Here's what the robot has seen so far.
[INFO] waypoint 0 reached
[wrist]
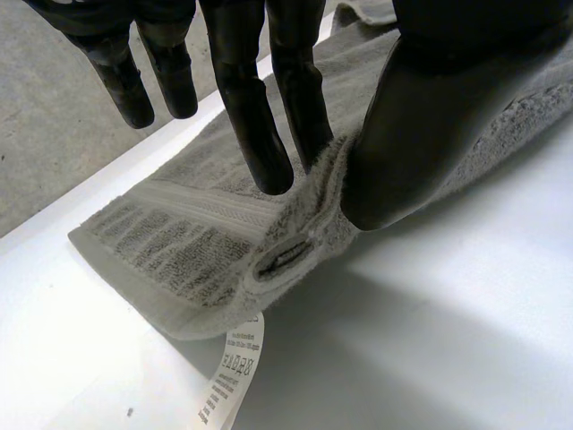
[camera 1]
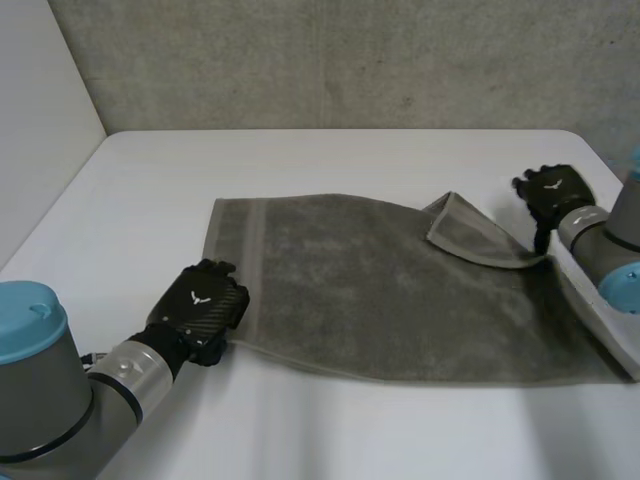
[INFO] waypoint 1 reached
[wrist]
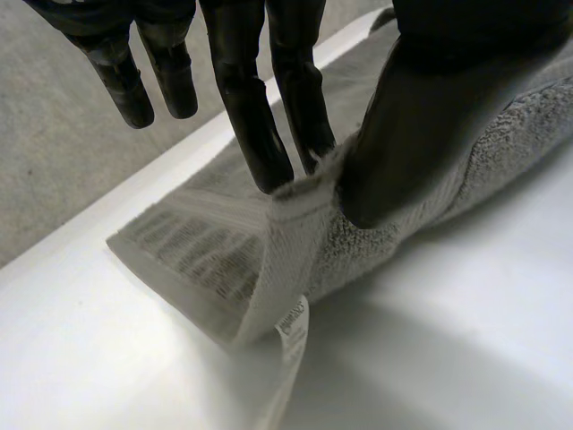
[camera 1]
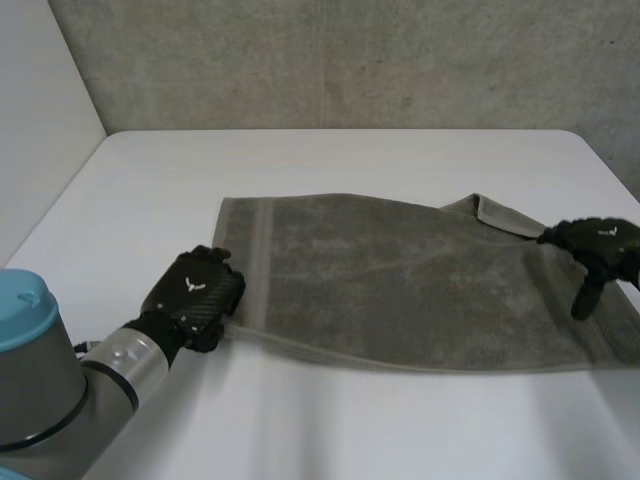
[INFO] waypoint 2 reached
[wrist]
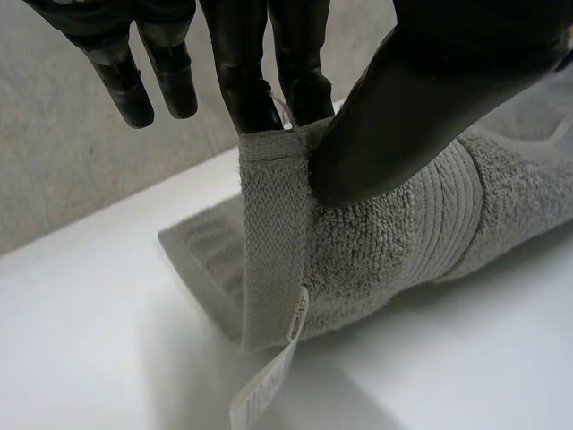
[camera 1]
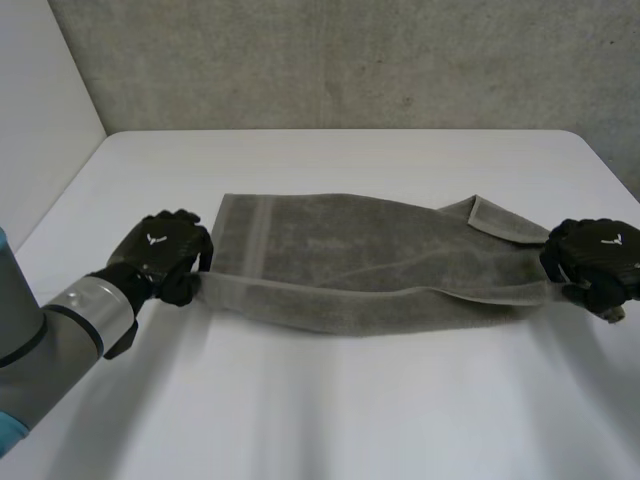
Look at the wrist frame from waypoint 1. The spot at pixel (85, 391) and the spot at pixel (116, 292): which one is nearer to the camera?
the spot at pixel (85, 391)
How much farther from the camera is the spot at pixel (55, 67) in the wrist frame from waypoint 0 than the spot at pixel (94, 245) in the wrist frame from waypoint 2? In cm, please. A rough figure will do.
13 centimetres
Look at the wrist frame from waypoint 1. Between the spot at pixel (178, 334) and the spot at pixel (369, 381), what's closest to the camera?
the spot at pixel (369, 381)
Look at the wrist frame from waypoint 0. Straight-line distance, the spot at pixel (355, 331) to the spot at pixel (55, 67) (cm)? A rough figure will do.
approximately 68 centimetres
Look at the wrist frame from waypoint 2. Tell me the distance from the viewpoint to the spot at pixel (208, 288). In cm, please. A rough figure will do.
approximately 29 centimetres
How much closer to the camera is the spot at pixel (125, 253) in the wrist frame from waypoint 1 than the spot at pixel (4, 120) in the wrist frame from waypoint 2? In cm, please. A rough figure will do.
20 centimetres
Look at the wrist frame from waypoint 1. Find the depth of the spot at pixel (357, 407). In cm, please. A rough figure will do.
approximately 14 centimetres
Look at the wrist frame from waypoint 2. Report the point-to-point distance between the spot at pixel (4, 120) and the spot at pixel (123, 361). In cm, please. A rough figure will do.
approximately 51 centimetres
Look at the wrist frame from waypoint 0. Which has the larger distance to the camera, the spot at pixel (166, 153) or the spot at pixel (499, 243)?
the spot at pixel (166, 153)
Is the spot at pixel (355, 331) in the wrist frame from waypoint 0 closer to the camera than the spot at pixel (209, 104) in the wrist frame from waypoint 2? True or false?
true
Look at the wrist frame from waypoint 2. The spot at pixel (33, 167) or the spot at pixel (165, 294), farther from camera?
the spot at pixel (33, 167)
